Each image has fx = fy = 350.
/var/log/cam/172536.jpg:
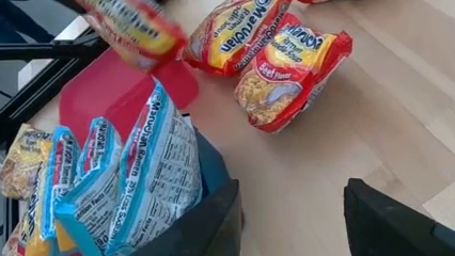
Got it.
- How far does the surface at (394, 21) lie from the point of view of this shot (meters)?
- 0.348 m
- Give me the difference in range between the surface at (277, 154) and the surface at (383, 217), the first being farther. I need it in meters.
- 0.283 m
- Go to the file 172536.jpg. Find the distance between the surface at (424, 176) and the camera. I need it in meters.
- 0.267 m
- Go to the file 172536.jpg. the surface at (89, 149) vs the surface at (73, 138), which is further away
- the surface at (73, 138)
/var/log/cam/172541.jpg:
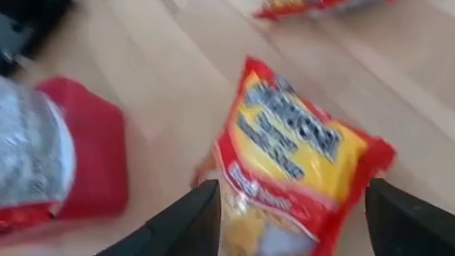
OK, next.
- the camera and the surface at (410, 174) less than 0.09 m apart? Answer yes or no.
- no
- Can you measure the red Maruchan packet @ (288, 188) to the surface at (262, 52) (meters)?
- 0.142 m
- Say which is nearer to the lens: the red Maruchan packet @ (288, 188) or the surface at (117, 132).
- the red Maruchan packet @ (288, 188)
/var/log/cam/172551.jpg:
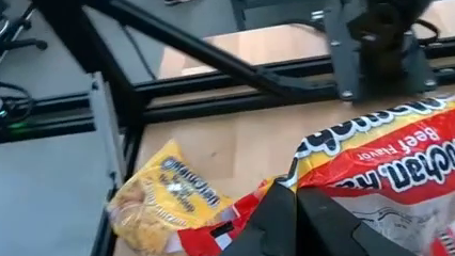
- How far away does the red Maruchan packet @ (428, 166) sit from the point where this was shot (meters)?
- 0.109 m
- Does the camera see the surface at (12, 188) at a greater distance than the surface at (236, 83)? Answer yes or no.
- yes
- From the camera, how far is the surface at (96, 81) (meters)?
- 0.467 m
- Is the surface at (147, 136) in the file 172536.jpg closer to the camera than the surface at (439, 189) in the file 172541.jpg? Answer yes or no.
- no
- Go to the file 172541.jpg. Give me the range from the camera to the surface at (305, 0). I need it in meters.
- 0.246 m
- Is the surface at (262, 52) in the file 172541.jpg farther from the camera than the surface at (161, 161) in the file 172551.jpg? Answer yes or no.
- no
